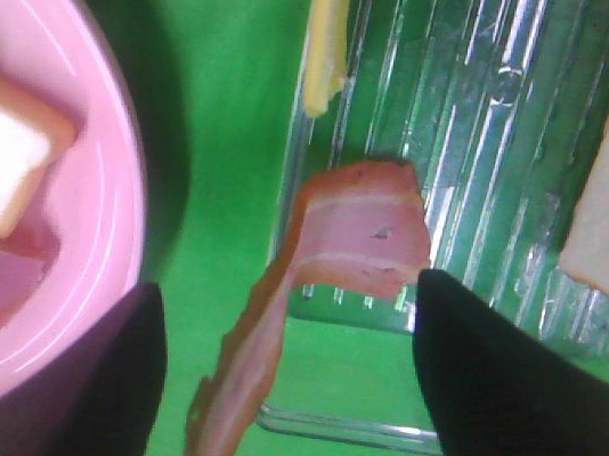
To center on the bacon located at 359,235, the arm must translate right.
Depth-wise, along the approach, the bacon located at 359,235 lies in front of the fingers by 0.07 m.
